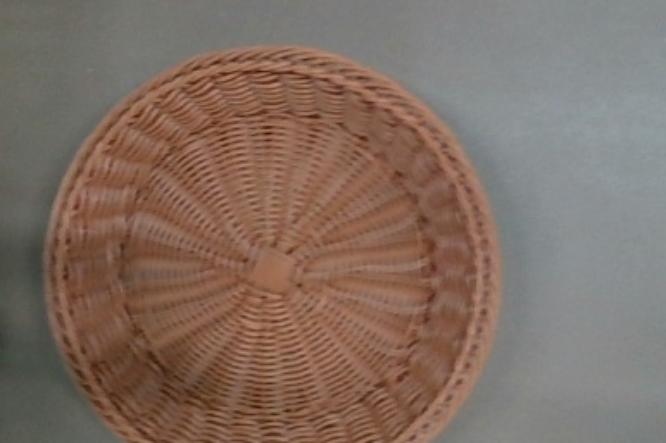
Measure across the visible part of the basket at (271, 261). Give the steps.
Physical size ≈ 28.7 cm
Edge pixels: (73, 373), (473, 174)
Size in the image = √((473 − 73)² + (373 − 174)²) = 447 px
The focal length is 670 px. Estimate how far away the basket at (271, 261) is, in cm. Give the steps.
Depth = focal length × physical size ÷ size in the image = 670 × 28.7 ÷ 447 = 43.0 cm
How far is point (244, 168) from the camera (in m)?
0.46
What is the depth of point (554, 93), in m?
0.46
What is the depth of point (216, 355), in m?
0.47
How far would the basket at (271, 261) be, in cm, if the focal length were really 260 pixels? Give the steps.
Depth = focal length × physical size ÷ size in the image = 260 × 28.7 ÷ 447 = 16.7 cm
